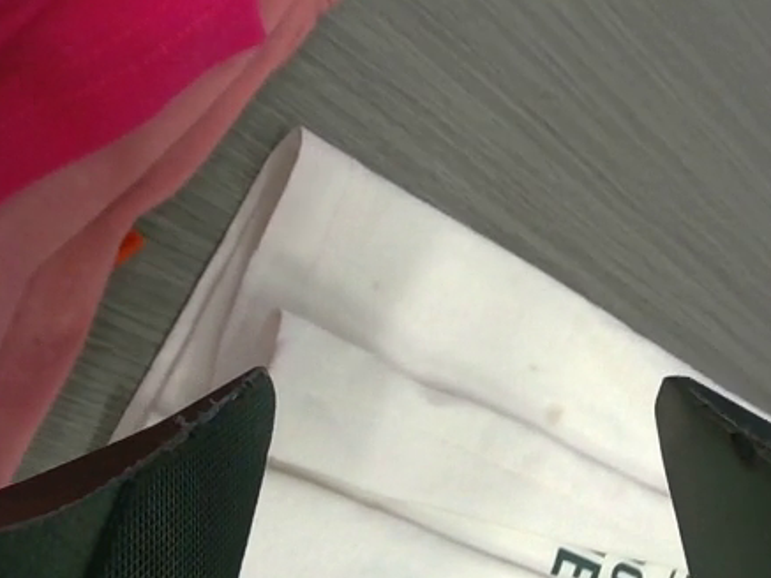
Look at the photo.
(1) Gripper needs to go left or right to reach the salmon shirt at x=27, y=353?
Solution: left
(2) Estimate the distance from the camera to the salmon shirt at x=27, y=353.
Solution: 16.1 centimetres
